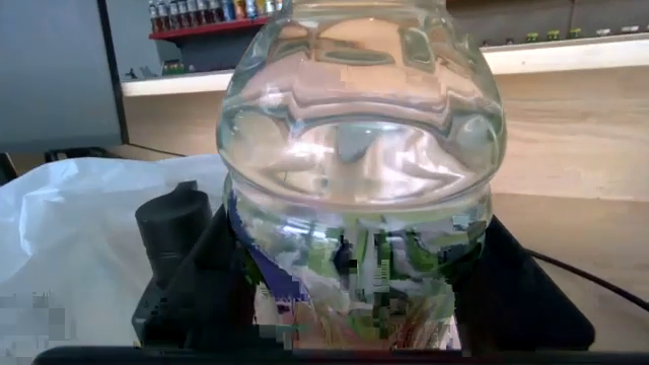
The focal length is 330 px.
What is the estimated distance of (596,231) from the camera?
0.335 m

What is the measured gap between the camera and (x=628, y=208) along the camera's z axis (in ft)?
1.148

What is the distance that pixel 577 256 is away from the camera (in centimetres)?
31.4

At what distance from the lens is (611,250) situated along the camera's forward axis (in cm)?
31.0

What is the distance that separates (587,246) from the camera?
321 millimetres

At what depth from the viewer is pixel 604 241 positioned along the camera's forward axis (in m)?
0.321

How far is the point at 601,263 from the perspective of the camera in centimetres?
30.2

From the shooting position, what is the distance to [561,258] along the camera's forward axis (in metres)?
0.315

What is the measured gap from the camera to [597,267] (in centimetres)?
30.0
